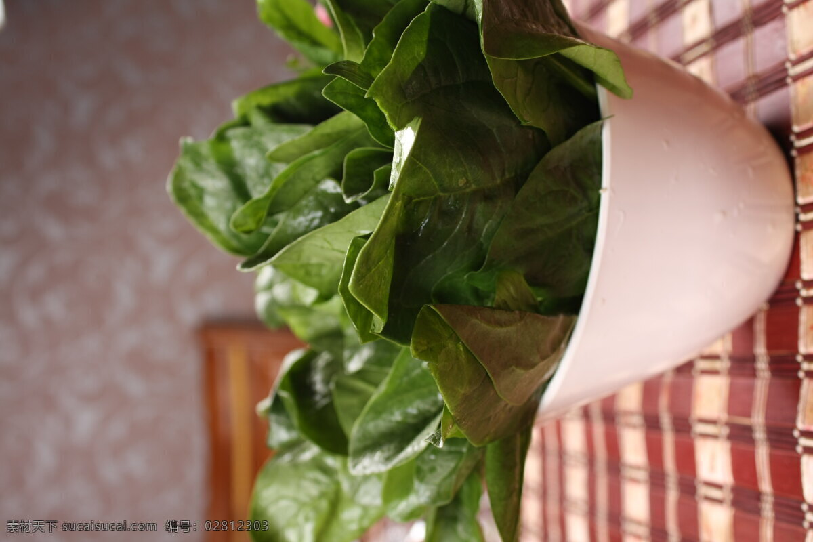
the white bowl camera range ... 0.443 m
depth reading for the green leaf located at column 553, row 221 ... 0.427 m
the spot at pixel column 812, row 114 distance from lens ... 0.511 m
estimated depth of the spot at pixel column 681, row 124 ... 0.450 m
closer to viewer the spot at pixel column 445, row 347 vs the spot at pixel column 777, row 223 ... The spot at pixel column 445, row 347
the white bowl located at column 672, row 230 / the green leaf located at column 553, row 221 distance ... 0.062 m
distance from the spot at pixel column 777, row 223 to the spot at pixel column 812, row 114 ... 0.067 m
